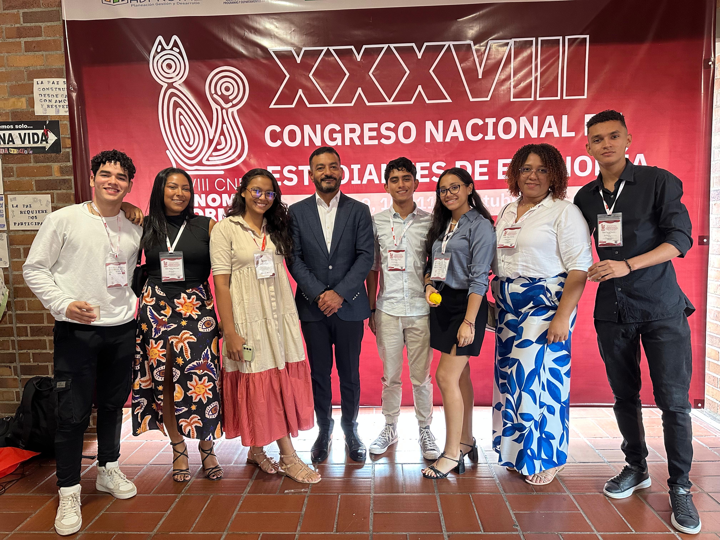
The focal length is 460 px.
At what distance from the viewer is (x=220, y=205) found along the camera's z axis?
11.9 feet

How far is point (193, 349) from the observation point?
2.46 meters

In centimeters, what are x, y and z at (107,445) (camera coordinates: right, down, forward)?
(-137, 95, 252)

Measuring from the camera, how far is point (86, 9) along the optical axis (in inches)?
133

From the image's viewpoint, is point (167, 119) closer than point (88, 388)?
No

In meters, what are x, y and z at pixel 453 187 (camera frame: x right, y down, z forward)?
(0.51, -0.44, 2.51)

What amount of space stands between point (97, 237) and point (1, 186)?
1.59 m

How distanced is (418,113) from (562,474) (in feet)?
8.46

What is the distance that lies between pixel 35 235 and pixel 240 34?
2.03m

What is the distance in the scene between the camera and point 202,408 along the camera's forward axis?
2488 mm

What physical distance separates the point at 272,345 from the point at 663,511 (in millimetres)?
2118

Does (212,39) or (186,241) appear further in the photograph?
(212,39)

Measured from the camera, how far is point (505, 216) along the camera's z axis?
8.41 ft

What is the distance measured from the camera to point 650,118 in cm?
338

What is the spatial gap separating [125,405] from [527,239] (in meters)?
3.40

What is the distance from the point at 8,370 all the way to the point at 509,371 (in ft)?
11.3

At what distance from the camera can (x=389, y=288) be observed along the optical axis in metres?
2.80

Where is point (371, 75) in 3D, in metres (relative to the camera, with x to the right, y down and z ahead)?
(0.09, -1.44, 3.46)

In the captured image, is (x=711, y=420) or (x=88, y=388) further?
(x=711, y=420)

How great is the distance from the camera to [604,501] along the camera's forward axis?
7.80ft

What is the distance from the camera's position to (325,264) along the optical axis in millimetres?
2738
